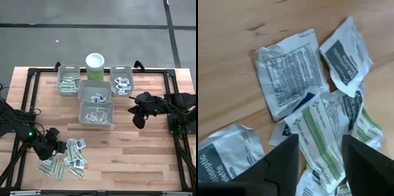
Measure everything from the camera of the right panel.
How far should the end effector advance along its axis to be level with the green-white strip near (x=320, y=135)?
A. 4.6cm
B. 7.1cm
A.

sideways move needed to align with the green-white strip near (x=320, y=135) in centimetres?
0.5cm right

